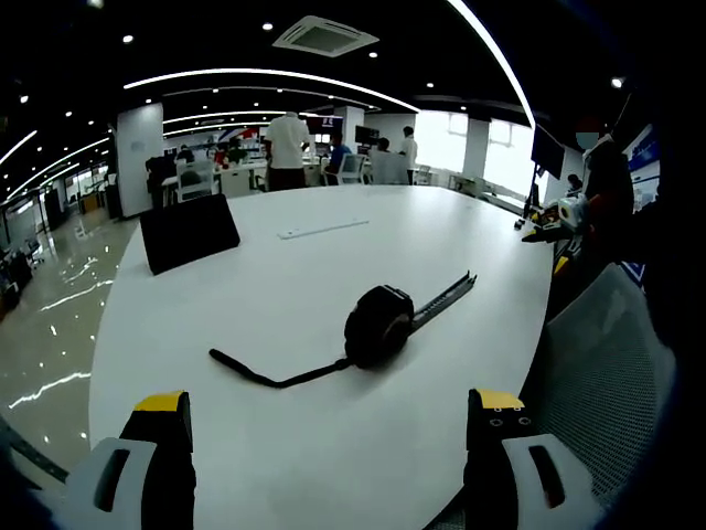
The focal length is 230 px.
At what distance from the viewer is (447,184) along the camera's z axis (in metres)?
4.75

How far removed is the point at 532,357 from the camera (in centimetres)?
26.1

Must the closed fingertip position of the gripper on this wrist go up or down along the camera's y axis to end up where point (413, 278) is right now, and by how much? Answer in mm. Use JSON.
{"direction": "up", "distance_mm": 58}

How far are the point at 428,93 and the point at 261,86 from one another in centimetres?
371.0

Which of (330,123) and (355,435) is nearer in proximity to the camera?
(355,435)

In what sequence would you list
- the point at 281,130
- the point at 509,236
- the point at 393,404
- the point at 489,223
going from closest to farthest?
the point at 393,404 < the point at 509,236 < the point at 489,223 < the point at 281,130

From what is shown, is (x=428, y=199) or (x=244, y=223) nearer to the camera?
(x=244, y=223)

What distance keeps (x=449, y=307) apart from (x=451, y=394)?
0.18m

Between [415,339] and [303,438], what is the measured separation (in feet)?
0.64

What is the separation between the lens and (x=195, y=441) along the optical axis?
0.16 m

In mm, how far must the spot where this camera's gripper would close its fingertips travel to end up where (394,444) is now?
130

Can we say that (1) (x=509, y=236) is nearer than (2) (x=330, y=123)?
Yes

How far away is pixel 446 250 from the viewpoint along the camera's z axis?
1.905 feet

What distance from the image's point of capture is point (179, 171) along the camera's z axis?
2.22 metres

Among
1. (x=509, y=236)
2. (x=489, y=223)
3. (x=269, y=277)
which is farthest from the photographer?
(x=489, y=223)

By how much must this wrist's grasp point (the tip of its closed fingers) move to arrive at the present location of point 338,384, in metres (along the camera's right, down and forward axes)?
(-0.004, 0.059, 0.125)

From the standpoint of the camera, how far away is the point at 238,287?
38.3cm

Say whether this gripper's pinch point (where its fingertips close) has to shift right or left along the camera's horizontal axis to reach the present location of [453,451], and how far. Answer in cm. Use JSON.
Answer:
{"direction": "right", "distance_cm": 11.2}

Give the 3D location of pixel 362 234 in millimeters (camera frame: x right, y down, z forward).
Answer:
(64, -118, 625)

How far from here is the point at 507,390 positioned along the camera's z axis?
220mm

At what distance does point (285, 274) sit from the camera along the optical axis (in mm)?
429

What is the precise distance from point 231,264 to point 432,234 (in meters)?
0.58

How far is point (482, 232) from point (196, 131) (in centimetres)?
732.8

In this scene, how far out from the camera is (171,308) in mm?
316

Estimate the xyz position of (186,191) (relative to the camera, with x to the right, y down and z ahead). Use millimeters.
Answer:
(-1890, -1082, 2338)

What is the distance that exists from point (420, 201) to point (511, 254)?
59.5 centimetres

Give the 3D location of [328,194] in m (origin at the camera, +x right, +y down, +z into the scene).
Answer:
(-0.049, -0.389, 1.047)
